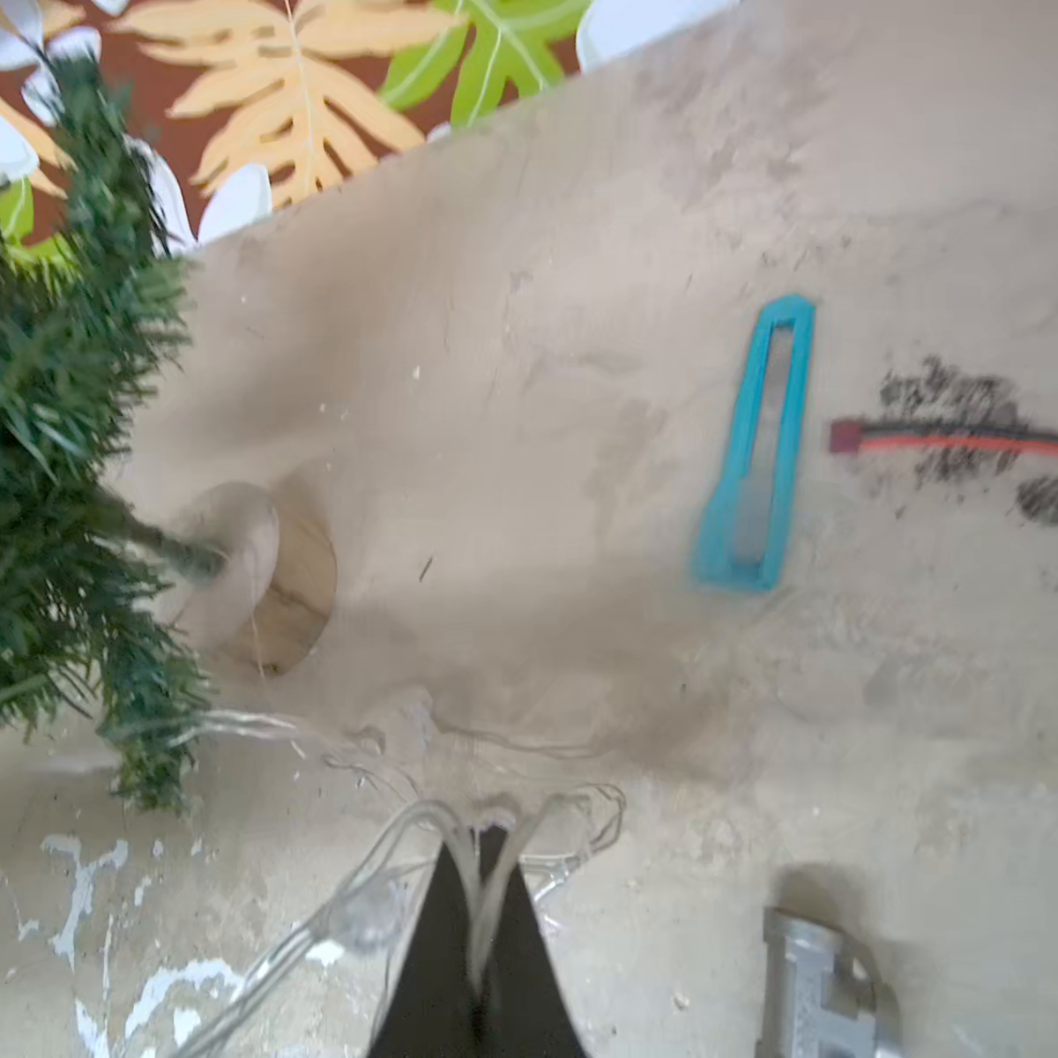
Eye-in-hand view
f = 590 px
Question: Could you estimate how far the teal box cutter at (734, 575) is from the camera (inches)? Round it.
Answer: 10 in

